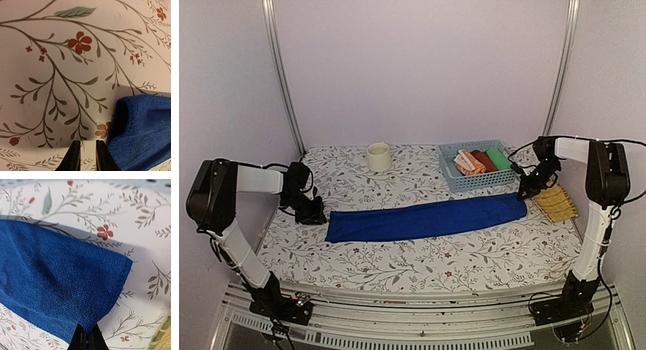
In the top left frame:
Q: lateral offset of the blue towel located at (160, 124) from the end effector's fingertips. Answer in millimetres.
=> 76 millimetres right, roughly.
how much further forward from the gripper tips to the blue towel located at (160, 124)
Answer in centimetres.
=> Approx. 1.7 centimetres.
